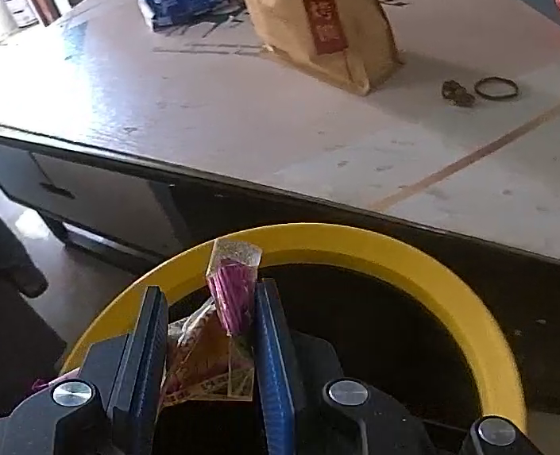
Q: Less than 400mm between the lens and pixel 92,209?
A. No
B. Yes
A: A.
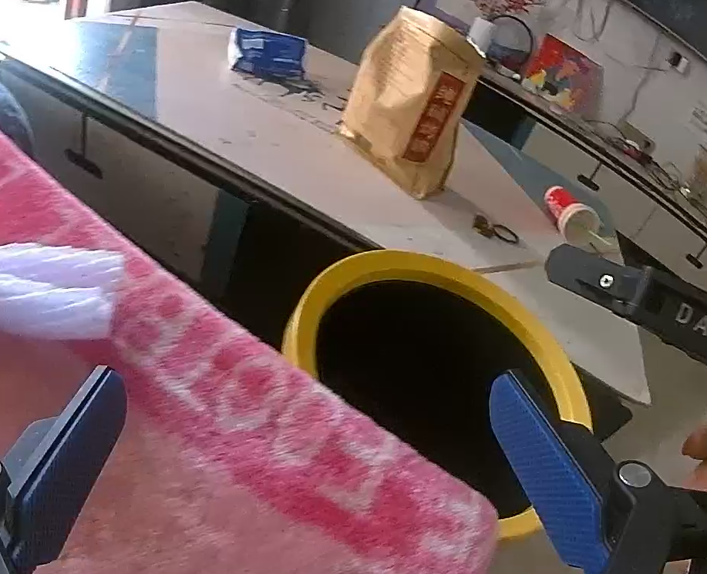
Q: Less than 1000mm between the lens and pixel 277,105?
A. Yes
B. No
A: A.
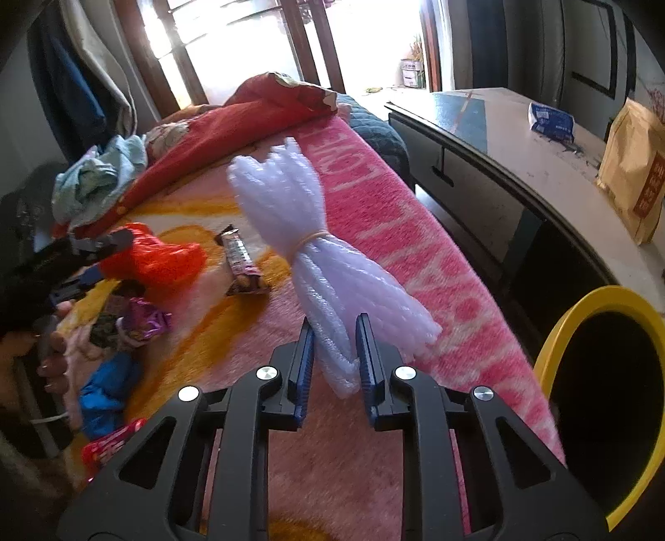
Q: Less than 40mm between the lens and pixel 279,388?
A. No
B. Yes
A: A.
